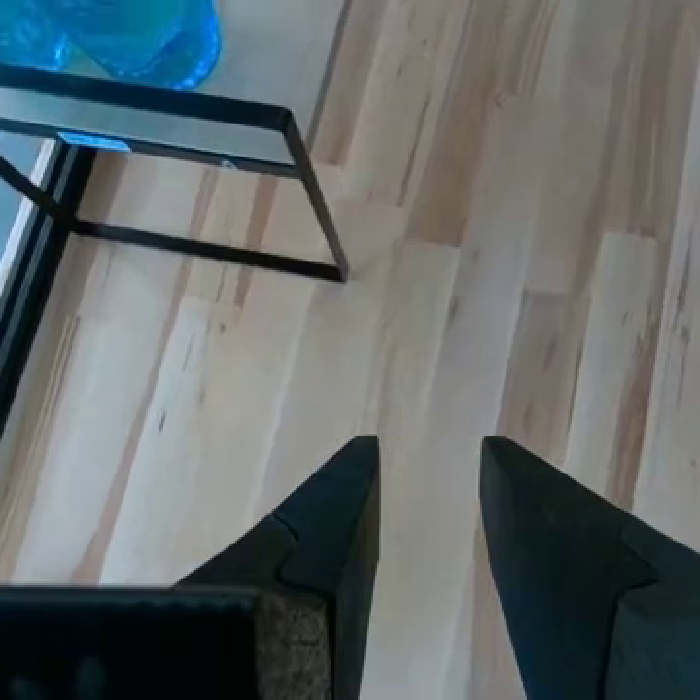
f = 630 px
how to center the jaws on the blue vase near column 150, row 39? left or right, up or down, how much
Shift 10.6 centimeters to the left and 9.0 centimeters up.

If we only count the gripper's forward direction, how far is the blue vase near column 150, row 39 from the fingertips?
Roughly 18.9 centimeters.

